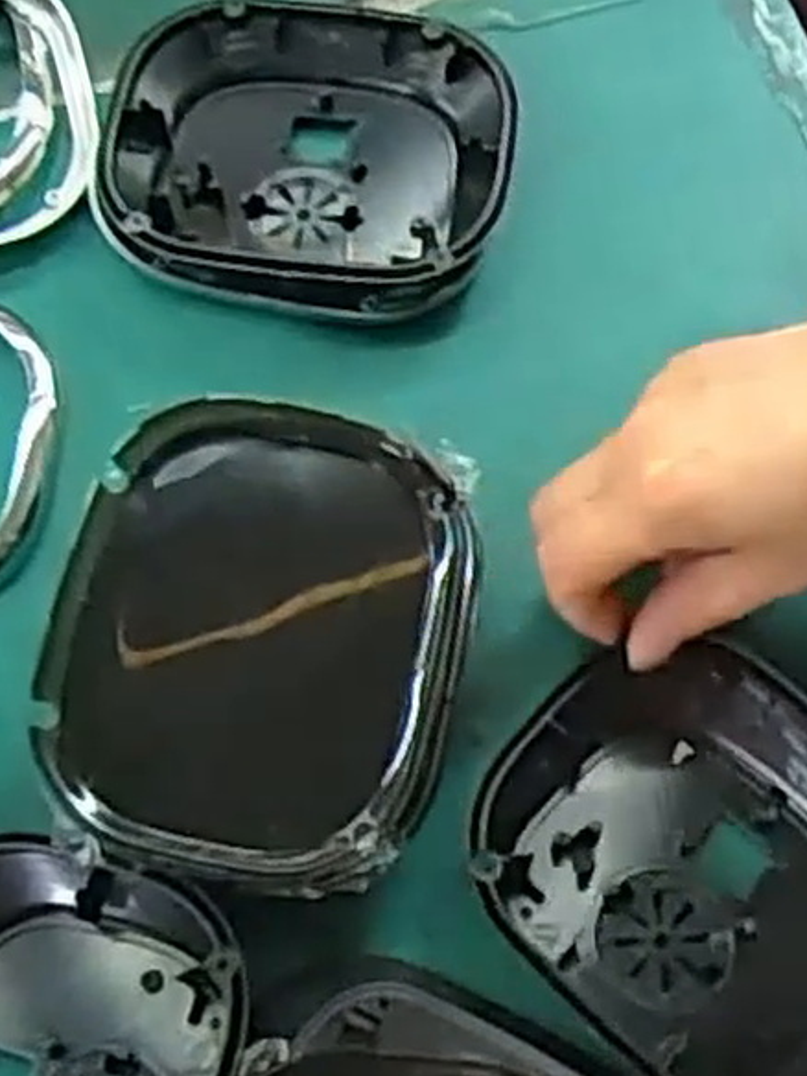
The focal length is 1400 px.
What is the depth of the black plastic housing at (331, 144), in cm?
50.1
